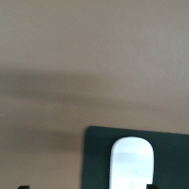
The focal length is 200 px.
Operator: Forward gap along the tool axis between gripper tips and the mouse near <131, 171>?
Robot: 11.0cm
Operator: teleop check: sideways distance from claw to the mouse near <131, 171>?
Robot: right 5.3cm
